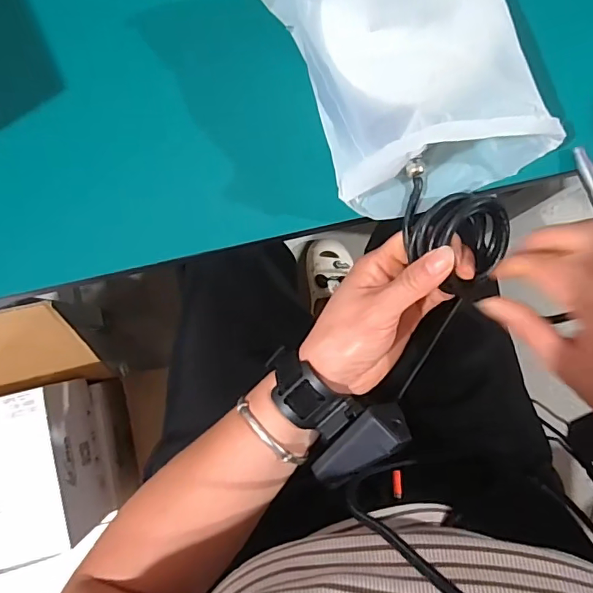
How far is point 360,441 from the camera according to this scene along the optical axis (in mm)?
320

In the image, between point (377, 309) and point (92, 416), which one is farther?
point (92, 416)

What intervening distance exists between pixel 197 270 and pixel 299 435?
0.946 ft

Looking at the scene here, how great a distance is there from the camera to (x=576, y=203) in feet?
3.50

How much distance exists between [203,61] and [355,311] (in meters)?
0.20

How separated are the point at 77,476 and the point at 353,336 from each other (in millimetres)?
551

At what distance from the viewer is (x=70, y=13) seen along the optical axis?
32.7 centimetres

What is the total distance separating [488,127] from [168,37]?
230 millimetres

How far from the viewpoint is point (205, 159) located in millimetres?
338

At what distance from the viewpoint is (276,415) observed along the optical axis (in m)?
0.34

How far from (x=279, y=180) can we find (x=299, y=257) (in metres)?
0.71

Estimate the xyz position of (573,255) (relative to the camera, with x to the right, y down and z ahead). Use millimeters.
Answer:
(157, -24, 264)

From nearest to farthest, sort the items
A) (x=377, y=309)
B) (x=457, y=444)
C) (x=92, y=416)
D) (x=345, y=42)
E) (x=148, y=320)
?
(x=345, y=42)
(x=377, y=309)
(x=457, y=444)
(x=92, y=416)
(x=148, y=320)

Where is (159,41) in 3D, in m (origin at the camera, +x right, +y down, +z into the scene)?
(-0.094, -0.176, 0.332)

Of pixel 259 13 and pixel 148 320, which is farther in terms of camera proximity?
pixel 148 320

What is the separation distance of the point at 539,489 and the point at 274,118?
423 mm

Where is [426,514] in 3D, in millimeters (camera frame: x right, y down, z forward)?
(107, 177, 402)

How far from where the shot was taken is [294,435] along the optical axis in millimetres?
341

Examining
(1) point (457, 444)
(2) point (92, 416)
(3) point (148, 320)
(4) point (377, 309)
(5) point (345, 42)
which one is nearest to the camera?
(5) point (345, 42)

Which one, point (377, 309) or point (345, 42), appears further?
point (377, 309)

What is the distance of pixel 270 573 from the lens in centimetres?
27.5

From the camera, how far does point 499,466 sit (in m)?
0.49

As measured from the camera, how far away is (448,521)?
0.40m
